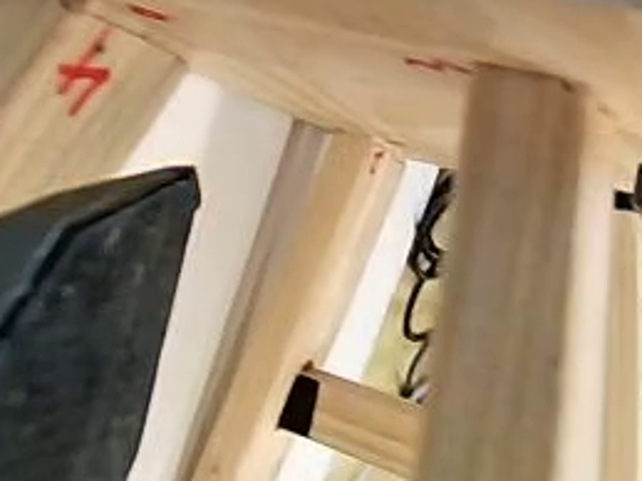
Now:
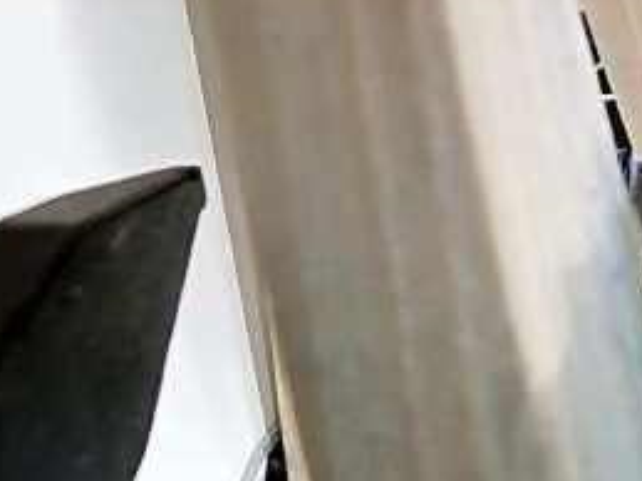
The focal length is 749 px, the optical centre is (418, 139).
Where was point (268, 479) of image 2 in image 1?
out of view
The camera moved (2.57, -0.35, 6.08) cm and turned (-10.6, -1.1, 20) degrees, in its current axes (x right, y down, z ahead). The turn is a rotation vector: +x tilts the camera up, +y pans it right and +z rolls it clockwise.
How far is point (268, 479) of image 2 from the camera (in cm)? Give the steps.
In image 1: out of view, so can't triangulate
Depth ≈ 27.4 cm
